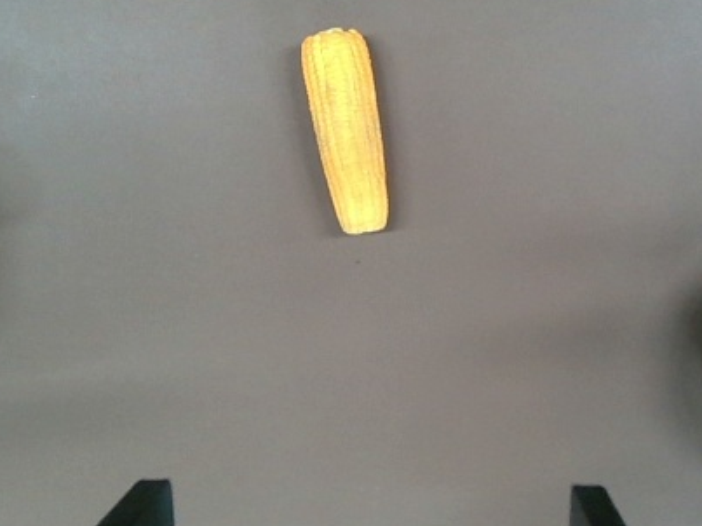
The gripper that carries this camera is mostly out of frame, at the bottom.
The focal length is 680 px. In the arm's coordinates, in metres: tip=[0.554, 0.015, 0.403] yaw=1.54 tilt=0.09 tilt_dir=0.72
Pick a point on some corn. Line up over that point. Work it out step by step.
Corn: at (335, 53)
Where the gripper would land: (375, 239)
Error right in the picture ~ -0.027 m
Error up in the picture ~ 0.146 m
Picture right, in the arm's axes = (cos(yaw), sin(yaw)) = (cos(1.54), sin(1.54)) = (0.031, 1.000)
Picture up, in the arm's axes = (-sin(yaw), cos(yaw)) = (-1.000, 0.031)
Move = error right * picture right + error up * picture up = -0.027 * (0.031, 1.000) + 0.146 * (-1.000, 0.031) = (-0.147, -0.022) m
Goal = tip + move = (0.554, 0.015) + (-0.147, -0.022) = (0.407, -0.007) m
Length of the move = sqrt((-0.147)**2 + (-0.022)**2) = 0.149 m
Lined up already (within 0.02 m)? 0.149 >= 0.02, so no
